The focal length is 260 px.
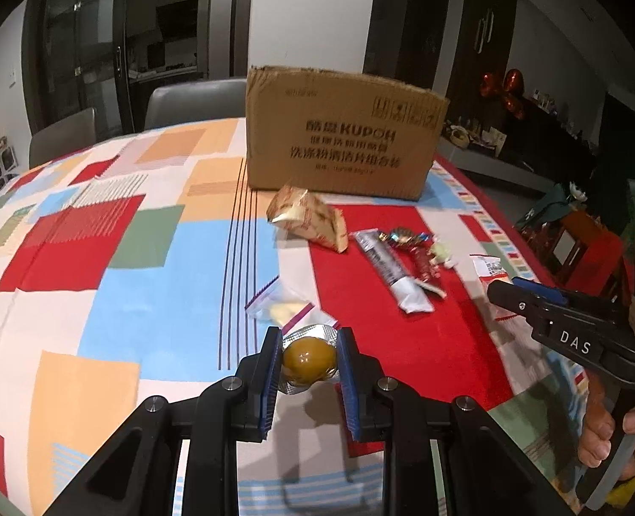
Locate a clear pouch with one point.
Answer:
[280, 305]

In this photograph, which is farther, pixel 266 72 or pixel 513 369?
pixel 266 72

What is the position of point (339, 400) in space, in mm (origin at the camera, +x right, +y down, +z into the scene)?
(15, 95, 157)

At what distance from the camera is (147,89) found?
2.25 meters

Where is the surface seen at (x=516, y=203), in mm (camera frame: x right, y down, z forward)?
(2190, -622, 2221)

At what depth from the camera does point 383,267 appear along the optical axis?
23.4cm

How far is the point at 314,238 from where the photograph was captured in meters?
0.26

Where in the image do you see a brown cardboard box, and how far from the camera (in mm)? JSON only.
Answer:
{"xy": [342, 133], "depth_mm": 271}

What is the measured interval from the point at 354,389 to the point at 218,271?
18.0 centimetres

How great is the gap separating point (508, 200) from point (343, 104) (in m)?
2.90

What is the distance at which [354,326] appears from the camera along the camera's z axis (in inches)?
7.87

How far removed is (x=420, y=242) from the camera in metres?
0.26

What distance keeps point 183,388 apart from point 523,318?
0.33 m

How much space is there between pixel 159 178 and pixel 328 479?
1.395 ft

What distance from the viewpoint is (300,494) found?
108mm

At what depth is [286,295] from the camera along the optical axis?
205 mm

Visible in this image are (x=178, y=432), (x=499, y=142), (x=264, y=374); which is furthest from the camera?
(x=499, y=142)

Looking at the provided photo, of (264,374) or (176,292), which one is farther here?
(176,292)

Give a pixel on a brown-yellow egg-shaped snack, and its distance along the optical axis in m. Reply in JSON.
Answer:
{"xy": [308, 357], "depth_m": 0.115}

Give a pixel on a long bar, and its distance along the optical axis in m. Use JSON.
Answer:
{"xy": [392, 272], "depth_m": 0.227}

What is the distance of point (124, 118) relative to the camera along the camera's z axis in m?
1.09

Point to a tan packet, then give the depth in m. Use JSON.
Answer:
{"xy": [307, 216], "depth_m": 0.243}
